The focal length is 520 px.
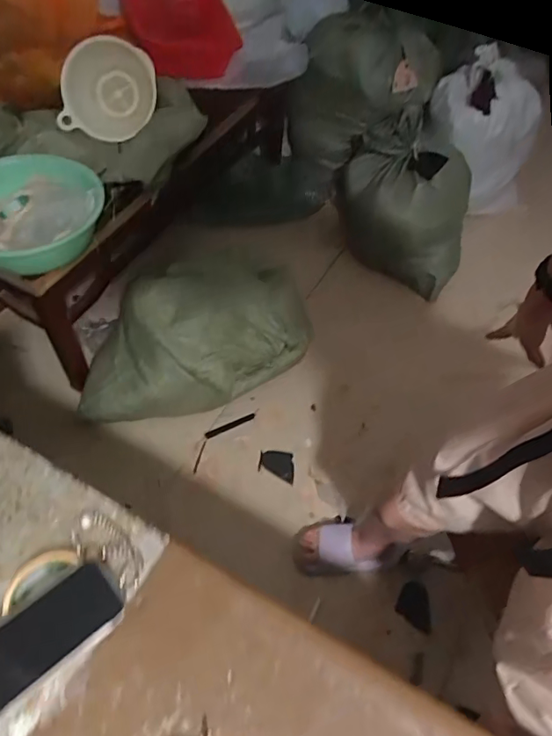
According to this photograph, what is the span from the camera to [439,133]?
5.640 feet

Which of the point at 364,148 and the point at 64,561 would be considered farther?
the point at 364,148

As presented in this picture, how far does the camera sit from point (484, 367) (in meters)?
1.640

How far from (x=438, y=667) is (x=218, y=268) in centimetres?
110.6

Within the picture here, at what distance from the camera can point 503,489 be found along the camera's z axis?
25.40 inches

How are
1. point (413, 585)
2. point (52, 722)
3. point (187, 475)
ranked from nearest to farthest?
point (52, 722) → point (413, 585) → point (187, 475)

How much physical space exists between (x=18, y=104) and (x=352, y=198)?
1002 millimetres

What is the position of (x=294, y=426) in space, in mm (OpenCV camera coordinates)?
(52, 169, 1507)

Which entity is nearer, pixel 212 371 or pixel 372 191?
pixel 212 371

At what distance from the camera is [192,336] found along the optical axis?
127.3cm

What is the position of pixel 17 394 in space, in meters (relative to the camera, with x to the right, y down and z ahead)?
(-0.714, 0.074, 1.441)

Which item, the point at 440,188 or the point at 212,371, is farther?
the point at 440,188

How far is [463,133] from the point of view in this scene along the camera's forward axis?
1777 millimetres

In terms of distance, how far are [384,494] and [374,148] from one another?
1074mm

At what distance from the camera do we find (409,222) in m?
1.672

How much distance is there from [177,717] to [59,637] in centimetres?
19.3

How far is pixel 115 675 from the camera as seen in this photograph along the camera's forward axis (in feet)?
1.705

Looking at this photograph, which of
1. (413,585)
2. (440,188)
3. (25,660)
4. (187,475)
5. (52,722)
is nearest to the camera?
(52,722)

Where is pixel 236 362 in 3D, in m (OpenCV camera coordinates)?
(-0.102, -0.015, 1.334)

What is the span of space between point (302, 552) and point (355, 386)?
1.825 feet

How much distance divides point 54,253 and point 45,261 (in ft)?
0.110

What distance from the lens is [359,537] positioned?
124.4 cm

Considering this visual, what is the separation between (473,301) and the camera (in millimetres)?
1761
